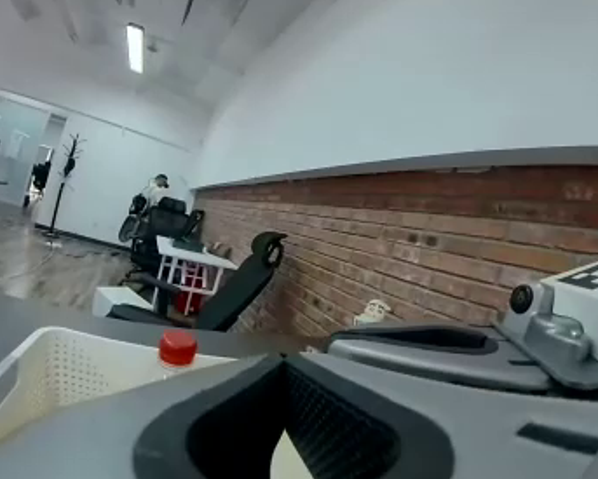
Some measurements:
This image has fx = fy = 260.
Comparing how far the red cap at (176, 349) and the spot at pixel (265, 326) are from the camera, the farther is the spot at pixel (265, 326).
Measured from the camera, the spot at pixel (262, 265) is 121.4 cm away.
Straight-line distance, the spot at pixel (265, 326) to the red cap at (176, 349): 135.4 cm.
